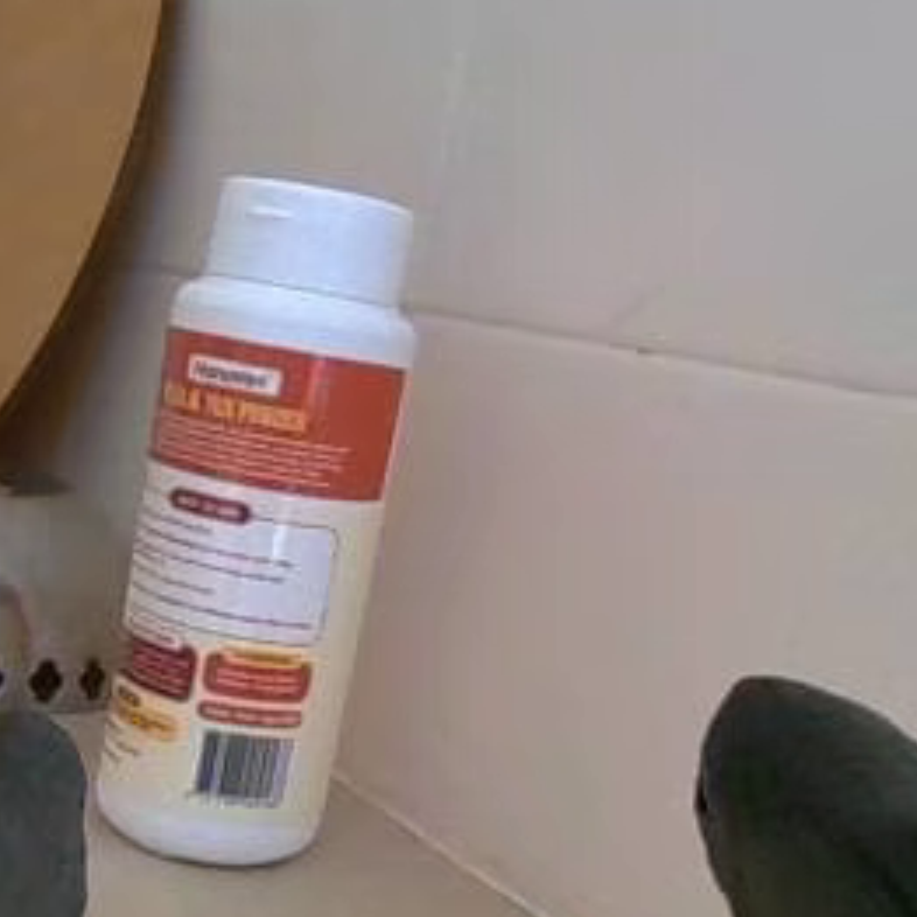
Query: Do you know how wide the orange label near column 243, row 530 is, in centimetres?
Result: My estimate is 4.7 centimetres.
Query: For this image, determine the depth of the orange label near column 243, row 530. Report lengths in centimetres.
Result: It's 28.0 centimetres away.
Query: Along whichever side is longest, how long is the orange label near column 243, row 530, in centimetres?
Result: Somewhere around 9.3 centimetres.
